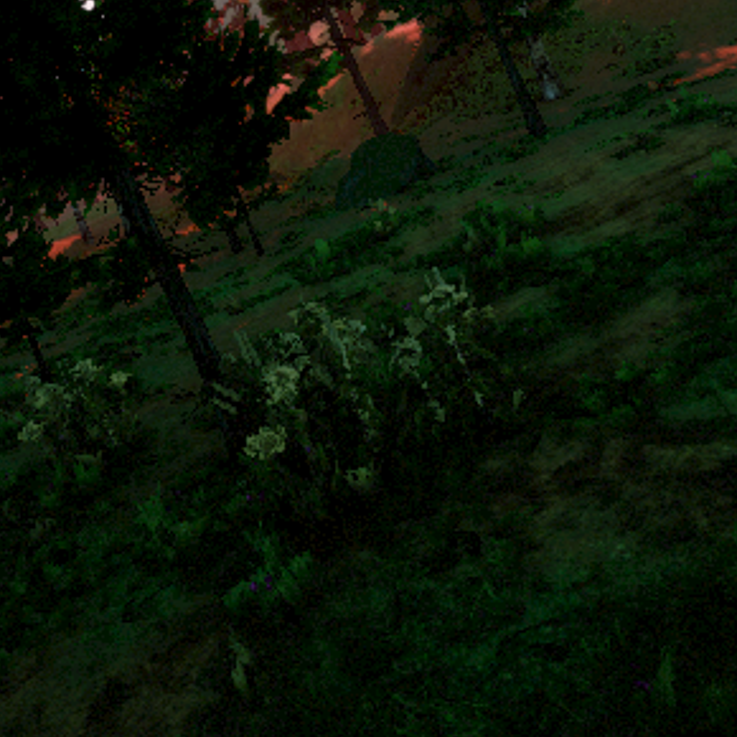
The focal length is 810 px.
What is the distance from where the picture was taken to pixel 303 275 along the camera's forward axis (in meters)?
13.9

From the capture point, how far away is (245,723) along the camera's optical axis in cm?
394

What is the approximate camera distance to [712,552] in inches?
150

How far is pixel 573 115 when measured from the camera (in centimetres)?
1981

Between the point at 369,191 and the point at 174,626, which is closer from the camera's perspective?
the point at 174,626

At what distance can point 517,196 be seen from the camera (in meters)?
13.3

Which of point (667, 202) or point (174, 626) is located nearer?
point (174, 626)

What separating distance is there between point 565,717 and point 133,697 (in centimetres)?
223

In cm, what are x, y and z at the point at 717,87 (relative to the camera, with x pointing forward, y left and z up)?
(1544, -664, 541)

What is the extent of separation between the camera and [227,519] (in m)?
6.15

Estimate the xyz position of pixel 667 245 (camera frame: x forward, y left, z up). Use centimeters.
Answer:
(779, -275, 120)

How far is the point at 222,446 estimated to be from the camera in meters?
7.63

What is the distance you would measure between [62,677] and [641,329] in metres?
4.45

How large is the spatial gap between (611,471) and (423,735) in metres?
1.84

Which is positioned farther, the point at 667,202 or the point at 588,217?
the point at 588,217

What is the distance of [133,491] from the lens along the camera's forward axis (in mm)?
7359

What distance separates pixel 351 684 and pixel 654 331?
3.46 metres

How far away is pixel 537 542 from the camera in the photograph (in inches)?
171

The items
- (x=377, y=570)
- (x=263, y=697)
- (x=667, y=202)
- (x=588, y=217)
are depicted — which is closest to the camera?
(x=263, y=697)

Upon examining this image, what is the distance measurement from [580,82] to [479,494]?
2328 cm

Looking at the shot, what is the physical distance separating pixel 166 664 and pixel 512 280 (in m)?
5.61

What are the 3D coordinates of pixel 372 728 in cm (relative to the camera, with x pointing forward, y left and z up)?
(358, 1, -136)

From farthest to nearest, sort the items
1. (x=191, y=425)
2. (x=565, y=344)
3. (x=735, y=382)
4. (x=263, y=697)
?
1. (x=191, y=425)
2. (x=565, y=344)
3. (x=735, y=382)
4. (x=263, y=697)
